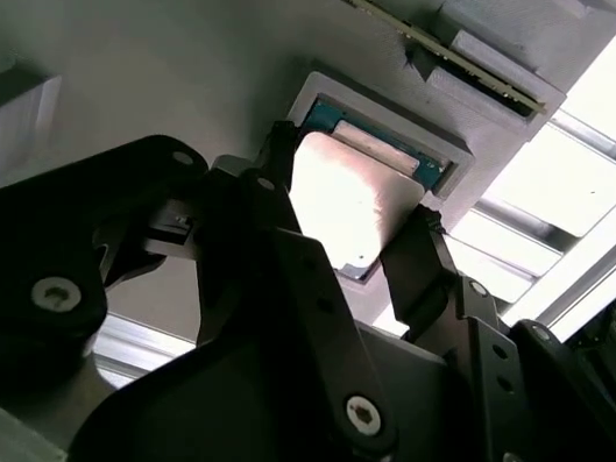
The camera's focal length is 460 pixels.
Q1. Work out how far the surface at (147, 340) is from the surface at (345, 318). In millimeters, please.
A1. 166

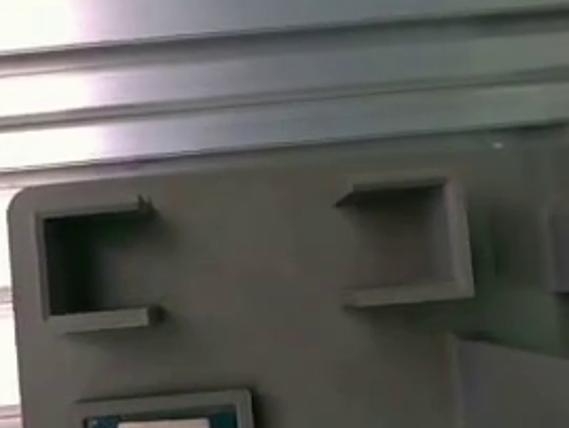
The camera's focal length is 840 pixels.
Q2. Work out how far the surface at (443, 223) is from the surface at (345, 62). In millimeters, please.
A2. 74

